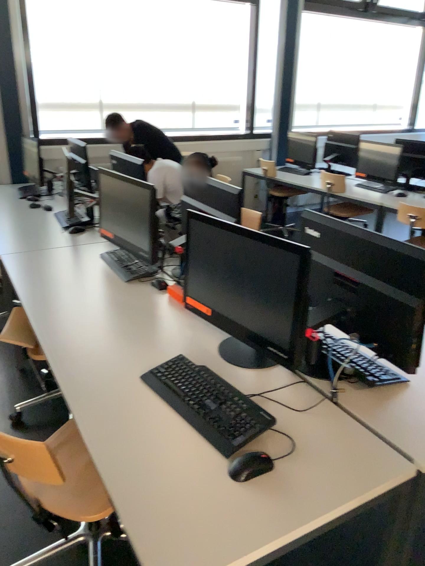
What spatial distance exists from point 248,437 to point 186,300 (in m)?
0.87

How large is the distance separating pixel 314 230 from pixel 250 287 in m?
0.37

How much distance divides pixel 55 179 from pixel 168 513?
352cm

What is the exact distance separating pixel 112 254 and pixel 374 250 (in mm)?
1577

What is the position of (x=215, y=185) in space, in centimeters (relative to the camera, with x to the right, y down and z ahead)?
(2, -45, 235)

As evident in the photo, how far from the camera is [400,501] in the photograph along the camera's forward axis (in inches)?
48.7

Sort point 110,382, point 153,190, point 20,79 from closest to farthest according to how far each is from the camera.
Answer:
1. point 110,382
2. point 153,190
3. point 20,79

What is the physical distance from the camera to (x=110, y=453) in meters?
1.20

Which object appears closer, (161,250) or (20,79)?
(161,250)

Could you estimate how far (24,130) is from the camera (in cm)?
447

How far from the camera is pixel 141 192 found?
7.69ft

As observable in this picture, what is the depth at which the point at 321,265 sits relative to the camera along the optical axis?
5.18 feet

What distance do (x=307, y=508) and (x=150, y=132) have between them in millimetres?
4038

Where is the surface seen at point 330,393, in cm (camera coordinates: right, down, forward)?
(37, 37, 147)

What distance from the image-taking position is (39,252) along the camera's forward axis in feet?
8.77

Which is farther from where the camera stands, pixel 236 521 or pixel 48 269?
pixel 48 269

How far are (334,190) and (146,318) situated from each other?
10.7 feet

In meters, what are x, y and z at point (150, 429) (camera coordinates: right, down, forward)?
(-0.17, 0.42, 1.29)

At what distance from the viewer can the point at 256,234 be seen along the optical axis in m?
1.50

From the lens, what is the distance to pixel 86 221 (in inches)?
126

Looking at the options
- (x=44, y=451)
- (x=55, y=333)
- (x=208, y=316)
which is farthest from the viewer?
(x=208, y=316)

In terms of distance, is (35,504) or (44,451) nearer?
(44,451)

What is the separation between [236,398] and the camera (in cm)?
139
